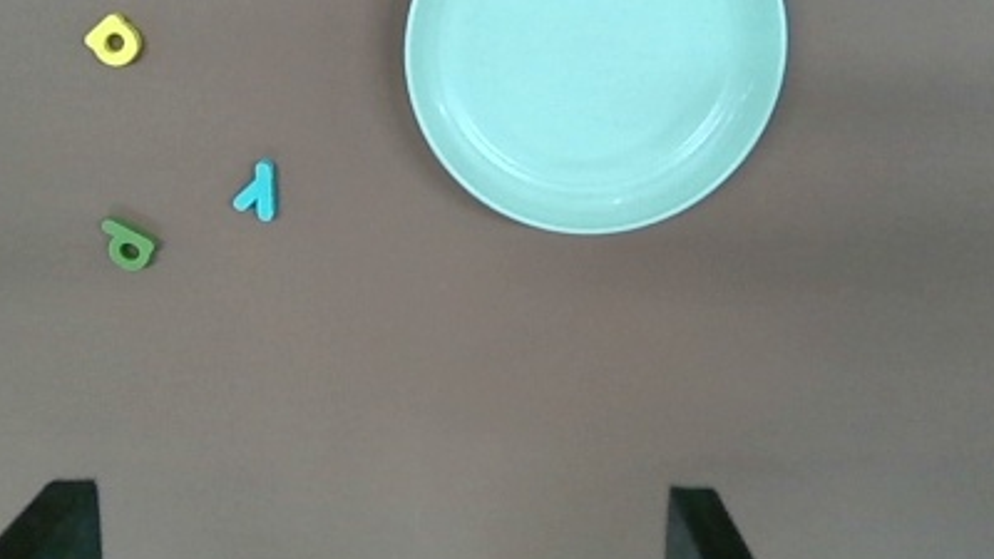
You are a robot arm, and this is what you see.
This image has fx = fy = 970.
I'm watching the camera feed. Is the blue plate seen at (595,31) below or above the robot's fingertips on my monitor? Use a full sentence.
In the frame, the blue plate seen at (595,31) is above the robot's fingertips.

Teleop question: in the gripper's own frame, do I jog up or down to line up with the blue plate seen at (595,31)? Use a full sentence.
To aim directly at the blue plate seen at (595,31), the end effector must shift, in its own frame, up.

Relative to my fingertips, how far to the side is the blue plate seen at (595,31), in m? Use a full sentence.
The off-center distance of the blue plate seen at (595,31) from the gripper centerline is 0.089 meters right.

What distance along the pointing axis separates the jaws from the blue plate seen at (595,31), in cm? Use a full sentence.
In the pointing direction, the distance still to close between the jaws and the blue plate seen at (595,31) is 36.7 centimeters.

